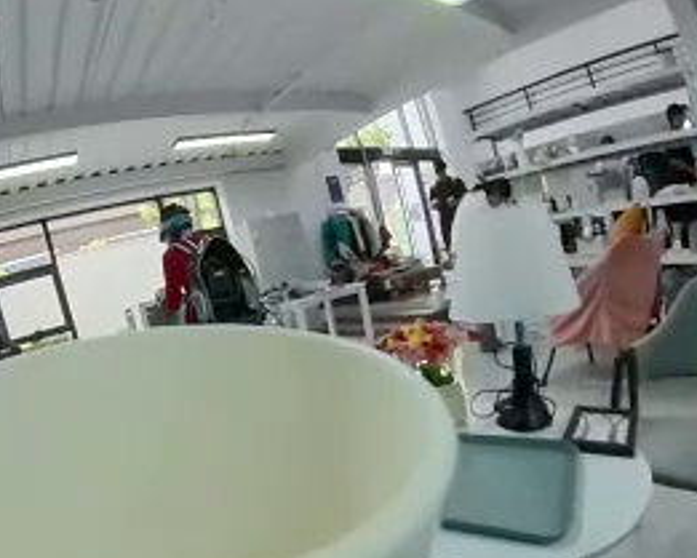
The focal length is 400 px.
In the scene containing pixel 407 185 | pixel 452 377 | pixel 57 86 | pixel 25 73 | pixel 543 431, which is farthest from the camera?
pixel 407 185

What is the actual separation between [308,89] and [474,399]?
4264 mm

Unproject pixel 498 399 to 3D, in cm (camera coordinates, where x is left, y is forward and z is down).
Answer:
(-27.8, 75.2, 20.2)

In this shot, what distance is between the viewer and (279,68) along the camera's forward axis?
372.0cm

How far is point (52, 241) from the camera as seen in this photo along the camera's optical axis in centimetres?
370.0

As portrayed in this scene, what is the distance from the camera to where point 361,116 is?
200.52 inches

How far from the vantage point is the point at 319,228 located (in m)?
5.82

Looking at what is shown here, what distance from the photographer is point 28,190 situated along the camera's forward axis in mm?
3618

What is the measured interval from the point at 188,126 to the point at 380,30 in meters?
2.02

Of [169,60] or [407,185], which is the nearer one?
[169,60]

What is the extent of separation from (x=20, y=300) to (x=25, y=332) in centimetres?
38.1

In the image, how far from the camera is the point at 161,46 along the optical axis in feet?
8.85

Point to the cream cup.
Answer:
(142, 497)

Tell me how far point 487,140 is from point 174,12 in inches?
113.04

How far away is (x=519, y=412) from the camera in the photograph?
2.347 ft

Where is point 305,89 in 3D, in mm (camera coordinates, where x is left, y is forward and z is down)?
(343, 4358, -2008)

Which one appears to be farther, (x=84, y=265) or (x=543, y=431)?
(x=84, y=265)

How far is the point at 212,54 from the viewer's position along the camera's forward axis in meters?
3.11
